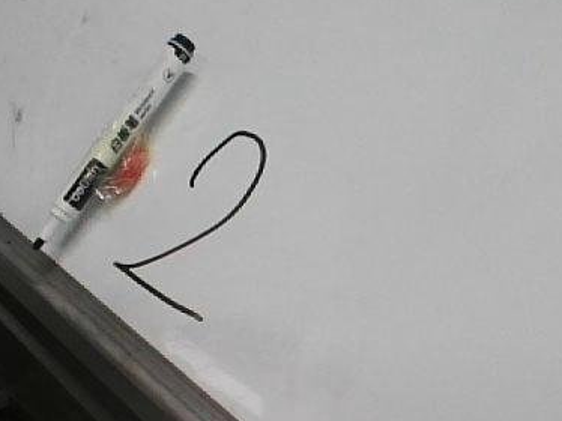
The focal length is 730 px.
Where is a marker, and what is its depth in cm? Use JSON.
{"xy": [107, 149], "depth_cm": 38.8}
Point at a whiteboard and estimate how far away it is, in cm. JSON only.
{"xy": [432, 296], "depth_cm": 29.5}
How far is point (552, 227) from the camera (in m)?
0.279
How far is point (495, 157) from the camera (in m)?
0.300
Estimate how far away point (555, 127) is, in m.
0.290
